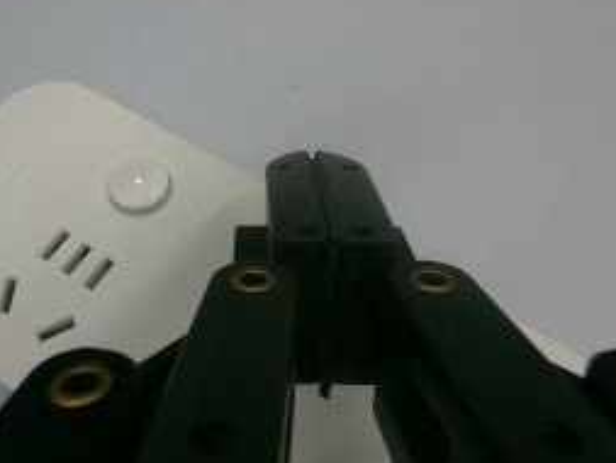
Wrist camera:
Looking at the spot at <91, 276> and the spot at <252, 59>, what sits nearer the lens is the spot at <91, 276>.
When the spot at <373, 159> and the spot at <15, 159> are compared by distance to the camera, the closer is the spot at <15, 159>.
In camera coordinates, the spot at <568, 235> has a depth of 6 in.
